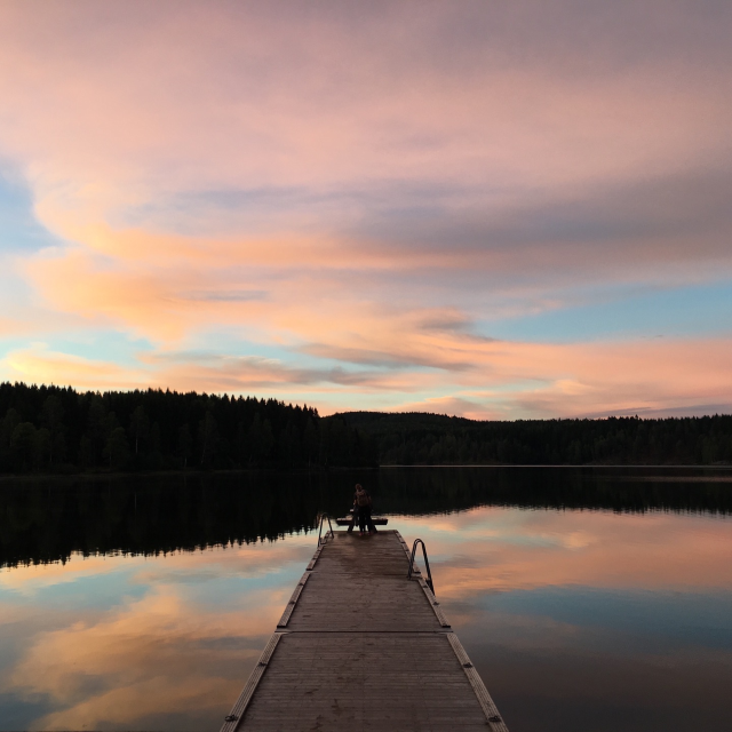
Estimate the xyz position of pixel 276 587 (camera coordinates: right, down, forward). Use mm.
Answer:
(-3701, 9123, 26250)

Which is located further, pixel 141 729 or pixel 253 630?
pixel 253 630

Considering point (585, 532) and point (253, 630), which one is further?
point (585, 532)

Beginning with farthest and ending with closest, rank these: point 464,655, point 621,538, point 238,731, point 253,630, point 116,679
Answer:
1. point 621,538
2. point 253,630
3. point 116,679
4. point 464,655
5. point 238,731

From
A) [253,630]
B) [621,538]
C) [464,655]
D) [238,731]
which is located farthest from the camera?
[621,538]

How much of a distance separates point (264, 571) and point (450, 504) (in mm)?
39503

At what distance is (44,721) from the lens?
13422 mm

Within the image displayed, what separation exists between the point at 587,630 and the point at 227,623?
11.5 meters

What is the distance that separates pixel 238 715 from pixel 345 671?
2.73 meters

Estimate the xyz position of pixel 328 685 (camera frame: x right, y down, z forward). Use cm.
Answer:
(-67, 574, 1144)

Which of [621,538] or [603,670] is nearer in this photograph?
[603,670]

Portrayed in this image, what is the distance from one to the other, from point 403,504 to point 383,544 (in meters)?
37.7

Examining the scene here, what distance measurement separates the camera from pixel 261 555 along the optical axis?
33969 millimetres

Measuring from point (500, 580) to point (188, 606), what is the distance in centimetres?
1319

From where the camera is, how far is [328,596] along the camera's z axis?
18.6 meters

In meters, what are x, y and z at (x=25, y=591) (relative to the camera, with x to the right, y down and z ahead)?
(-13.38, 8.88, 25.03)

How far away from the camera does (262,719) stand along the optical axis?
10039 millimetres

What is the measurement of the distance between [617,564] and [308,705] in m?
25.4

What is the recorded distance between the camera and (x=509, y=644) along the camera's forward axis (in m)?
18.4

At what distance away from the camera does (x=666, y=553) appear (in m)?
34.8

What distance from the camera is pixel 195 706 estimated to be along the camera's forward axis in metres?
14.2

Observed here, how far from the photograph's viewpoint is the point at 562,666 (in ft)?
54.4

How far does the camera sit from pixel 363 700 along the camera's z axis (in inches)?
425
